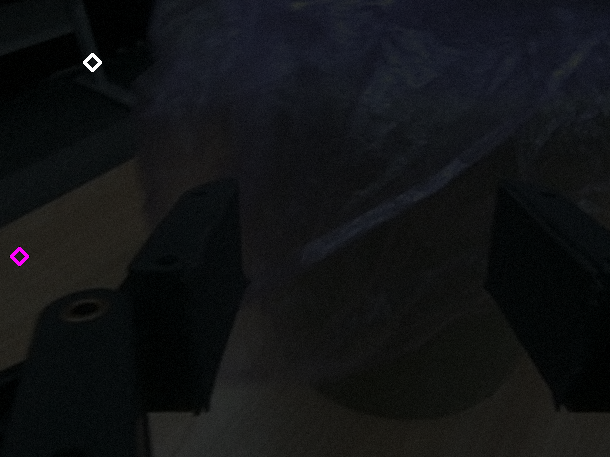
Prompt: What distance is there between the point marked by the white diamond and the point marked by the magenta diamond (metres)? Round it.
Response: 1.82

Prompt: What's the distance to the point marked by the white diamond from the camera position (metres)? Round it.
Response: 1.97

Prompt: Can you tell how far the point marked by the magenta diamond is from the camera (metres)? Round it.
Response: 0.39

